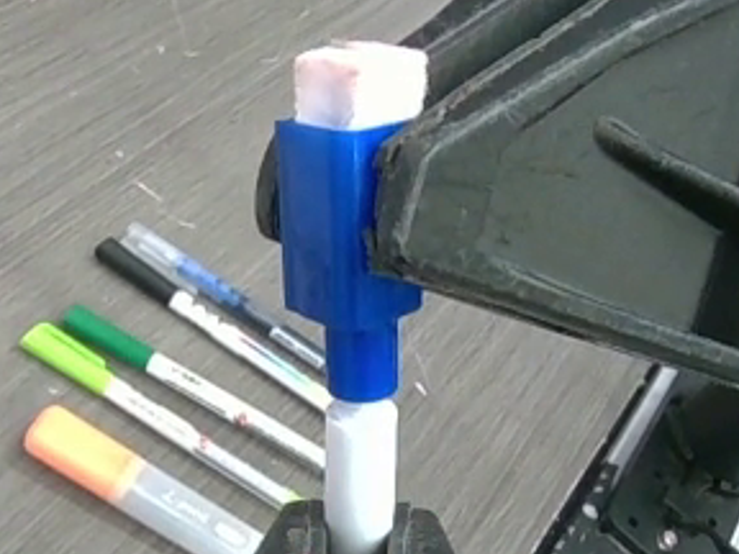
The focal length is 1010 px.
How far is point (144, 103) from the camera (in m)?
0.535
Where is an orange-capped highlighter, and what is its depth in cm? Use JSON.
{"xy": [62, 439], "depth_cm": 40.3}
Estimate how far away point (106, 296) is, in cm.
46.6
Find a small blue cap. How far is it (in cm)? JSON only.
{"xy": [324, 165], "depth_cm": 10.6}
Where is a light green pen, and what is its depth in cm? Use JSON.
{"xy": [44, 342], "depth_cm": 43.0}
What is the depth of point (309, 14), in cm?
63.2
